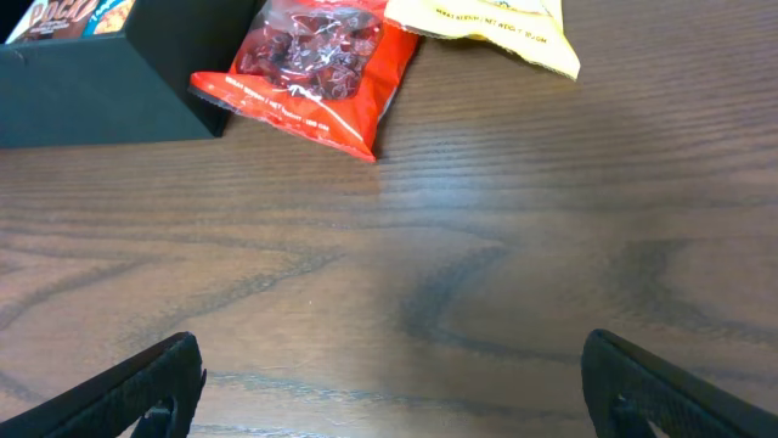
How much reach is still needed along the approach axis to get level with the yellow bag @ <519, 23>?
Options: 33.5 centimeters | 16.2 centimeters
16.2 centimeters

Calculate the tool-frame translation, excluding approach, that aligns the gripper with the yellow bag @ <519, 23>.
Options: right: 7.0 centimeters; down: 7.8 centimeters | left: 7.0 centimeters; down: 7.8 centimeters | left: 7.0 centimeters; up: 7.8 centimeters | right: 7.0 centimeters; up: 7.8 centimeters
right: 7.0 centimeters; up: 7.8 centimeters

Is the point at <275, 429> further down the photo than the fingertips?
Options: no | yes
yes

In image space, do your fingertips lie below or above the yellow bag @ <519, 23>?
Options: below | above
below

